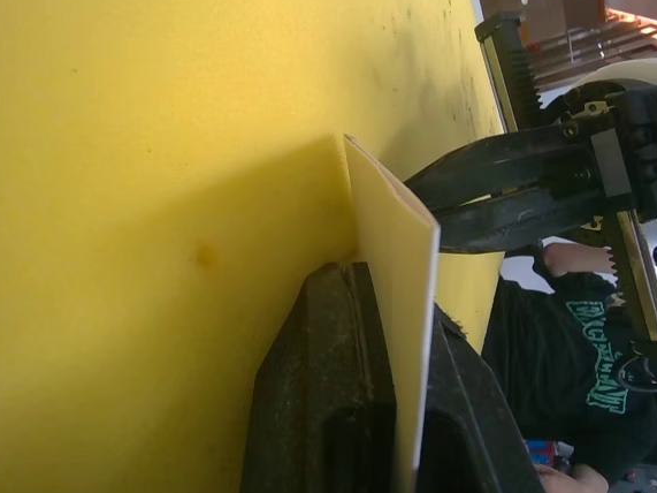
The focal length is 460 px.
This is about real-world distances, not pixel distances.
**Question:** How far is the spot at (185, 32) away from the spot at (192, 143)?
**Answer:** Around 1.8 cm.

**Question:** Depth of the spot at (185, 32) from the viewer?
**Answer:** 7.1 cm.

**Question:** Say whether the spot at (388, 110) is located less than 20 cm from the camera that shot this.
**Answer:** Yep

